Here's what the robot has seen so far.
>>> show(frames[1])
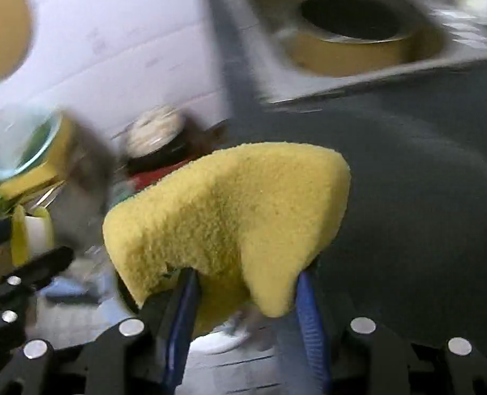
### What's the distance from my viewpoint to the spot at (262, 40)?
Approx. 448 mm

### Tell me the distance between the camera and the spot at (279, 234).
Approx. 105 mm

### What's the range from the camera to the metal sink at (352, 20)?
Approx. 550 mm

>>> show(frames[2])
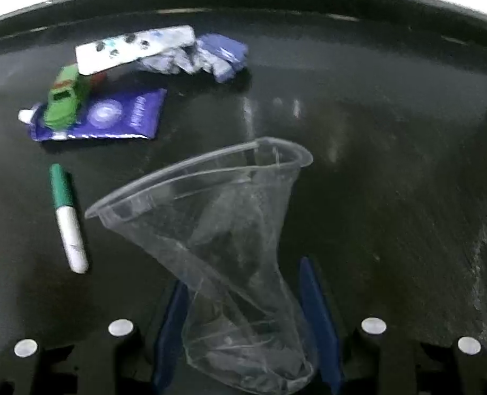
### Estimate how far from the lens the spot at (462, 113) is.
Approx. 242 mm

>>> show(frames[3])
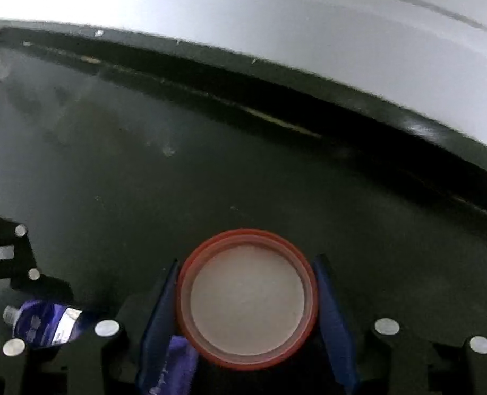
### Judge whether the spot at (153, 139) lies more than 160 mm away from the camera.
Yes

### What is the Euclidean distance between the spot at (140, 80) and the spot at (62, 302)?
Approx. 214 mm

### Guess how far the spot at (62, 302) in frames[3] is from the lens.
Approx. 170 mm

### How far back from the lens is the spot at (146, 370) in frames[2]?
Approx. 69 mm

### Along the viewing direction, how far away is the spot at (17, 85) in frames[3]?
Approx. 350 mm

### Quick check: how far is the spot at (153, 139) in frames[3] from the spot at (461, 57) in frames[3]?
Approx. 222 mm

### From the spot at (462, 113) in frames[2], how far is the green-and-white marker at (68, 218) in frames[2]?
Approx. 344 mm

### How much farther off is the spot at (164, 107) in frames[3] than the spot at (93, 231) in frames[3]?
Approx. 41 mm

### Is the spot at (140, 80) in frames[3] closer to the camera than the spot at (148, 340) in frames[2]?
No

